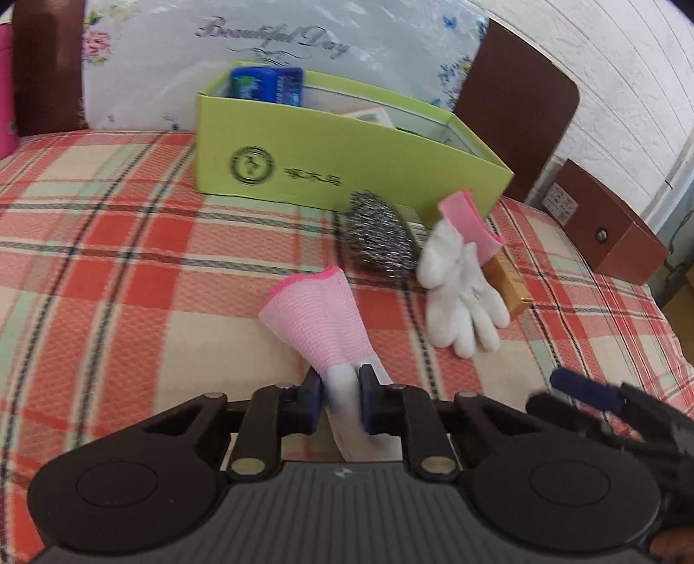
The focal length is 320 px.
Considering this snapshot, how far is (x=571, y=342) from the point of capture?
27.3cm

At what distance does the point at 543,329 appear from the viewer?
270 millimetres

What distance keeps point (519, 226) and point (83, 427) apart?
0.486 meters

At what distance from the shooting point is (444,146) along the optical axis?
0.759 feet

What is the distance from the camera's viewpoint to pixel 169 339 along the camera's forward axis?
6.34 inches

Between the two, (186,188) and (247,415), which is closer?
(247,415)

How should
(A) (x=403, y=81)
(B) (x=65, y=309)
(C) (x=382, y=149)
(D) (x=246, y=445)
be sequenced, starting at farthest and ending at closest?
(A) (x=403, y=81) → (C) (x=382, y=149) → (B) (x=65, y=309) → (D) (x=246, y=445)

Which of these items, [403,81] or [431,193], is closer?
[431,193]

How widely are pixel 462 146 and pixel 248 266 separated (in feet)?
0.921

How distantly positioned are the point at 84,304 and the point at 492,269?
323 millimetres

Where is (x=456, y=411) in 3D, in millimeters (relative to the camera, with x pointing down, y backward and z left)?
(37, -92, -36)

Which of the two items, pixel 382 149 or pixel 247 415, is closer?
pixel 247 415

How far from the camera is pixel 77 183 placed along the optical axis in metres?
0.209

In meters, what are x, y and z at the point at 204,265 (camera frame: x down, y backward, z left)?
(-0.019, -0.200, 0.091)

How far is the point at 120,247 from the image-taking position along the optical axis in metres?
0.186

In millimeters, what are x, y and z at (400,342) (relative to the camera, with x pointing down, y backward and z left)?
(31, -208, -38)

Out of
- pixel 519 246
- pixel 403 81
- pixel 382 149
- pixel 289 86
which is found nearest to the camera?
pixel 382 149

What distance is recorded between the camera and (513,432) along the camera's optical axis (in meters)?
0.079

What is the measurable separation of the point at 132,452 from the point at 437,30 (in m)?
0.435

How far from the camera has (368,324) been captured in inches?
8.20

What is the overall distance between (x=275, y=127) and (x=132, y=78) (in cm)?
24.6

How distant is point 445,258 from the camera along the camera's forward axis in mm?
224

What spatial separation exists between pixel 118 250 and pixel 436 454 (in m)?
0.224
